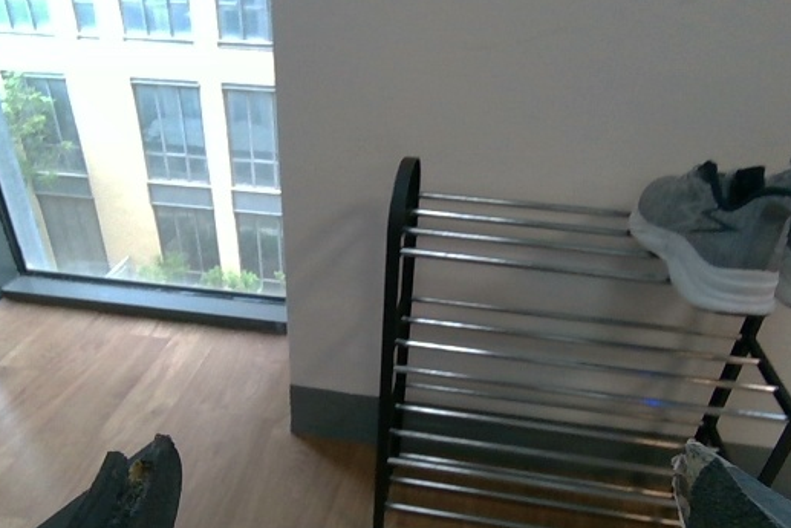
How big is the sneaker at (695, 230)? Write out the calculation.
Real size ≈ 13.5 cm
Opposite edges: (631, 218), (780, 247)
Size in pixels = √((780 − 631)² + (247 − 218)²) = 152 px
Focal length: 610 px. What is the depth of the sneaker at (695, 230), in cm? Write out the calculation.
Distance = focal length × real size ÷ size in pixels = 610 × 13.5 ÷ 152 = 54.2 cm
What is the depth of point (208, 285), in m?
1.501
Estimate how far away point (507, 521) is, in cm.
89.9
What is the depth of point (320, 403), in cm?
104.3
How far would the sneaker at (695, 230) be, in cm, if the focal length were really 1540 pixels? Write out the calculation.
Distance = focal length × real size ÷ size in pixels = 1540 × 13.5 ÷ 152 = 136.8 cm
